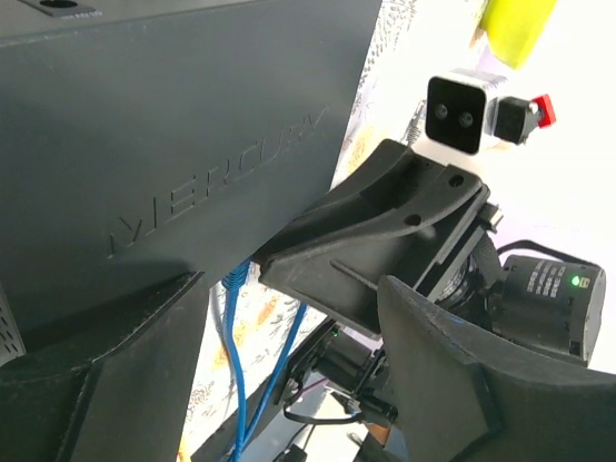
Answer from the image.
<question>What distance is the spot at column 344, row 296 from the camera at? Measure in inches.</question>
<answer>8.7 in</answer>
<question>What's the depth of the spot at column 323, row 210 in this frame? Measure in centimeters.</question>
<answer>23.2 cm</answer>
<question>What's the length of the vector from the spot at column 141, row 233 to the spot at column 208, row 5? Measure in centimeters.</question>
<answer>5.8 cm</answer>
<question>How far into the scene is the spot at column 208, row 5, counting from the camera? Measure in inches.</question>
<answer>3.9 in</answer>
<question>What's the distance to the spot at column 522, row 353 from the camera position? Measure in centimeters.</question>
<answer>8.2 cm</answer>
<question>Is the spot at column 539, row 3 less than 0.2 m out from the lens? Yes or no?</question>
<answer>no</answer>
